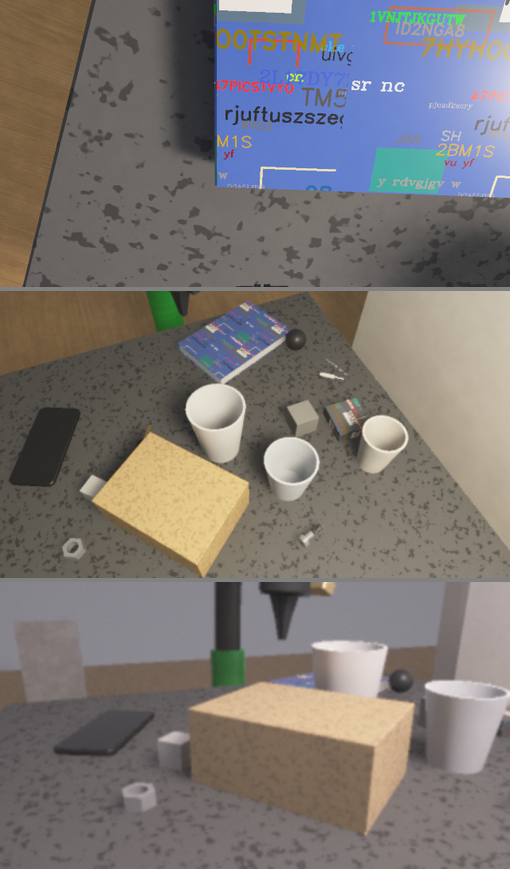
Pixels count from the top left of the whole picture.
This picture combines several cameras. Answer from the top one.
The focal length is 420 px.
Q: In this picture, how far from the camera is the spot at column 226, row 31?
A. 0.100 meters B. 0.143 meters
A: B
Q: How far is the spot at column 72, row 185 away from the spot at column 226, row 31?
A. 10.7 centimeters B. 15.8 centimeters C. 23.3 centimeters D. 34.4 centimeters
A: A
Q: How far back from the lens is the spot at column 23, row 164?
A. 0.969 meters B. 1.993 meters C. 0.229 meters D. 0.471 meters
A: A
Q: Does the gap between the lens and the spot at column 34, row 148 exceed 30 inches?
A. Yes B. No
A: A
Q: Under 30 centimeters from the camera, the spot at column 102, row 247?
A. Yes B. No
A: A
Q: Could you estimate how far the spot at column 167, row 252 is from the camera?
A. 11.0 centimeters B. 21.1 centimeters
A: B
